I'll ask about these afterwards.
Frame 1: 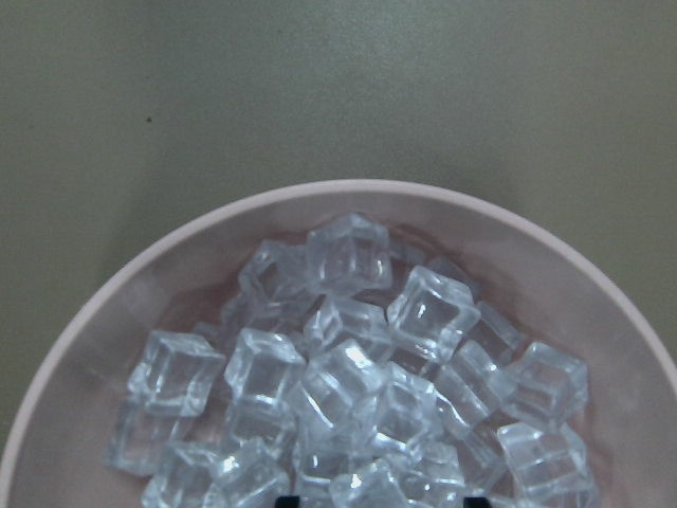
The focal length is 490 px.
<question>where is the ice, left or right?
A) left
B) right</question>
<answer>B)</answer>
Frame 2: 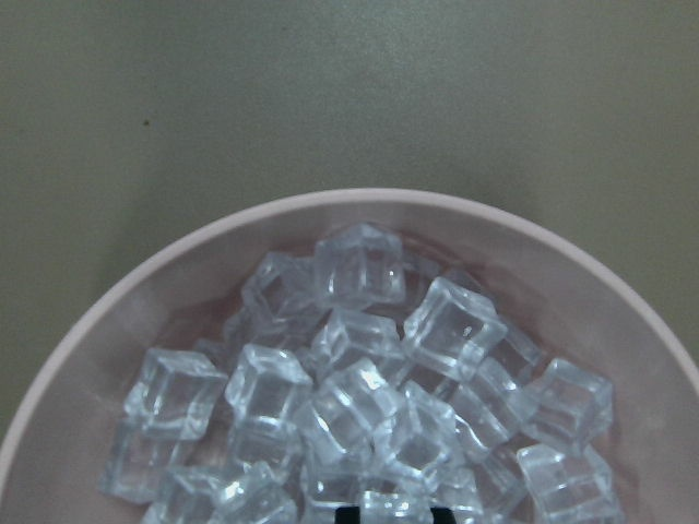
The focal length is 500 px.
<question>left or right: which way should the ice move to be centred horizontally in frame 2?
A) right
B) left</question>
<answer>A)</answer>
